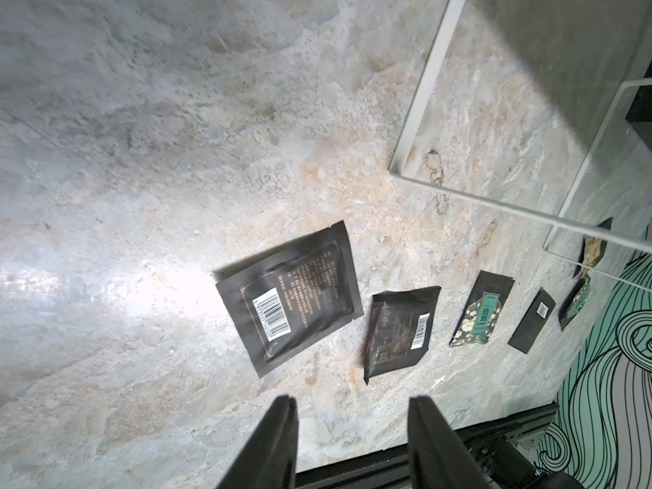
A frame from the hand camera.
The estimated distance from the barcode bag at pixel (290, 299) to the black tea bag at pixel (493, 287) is 247 millimeters.
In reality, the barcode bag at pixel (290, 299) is 88 millimeters wide.
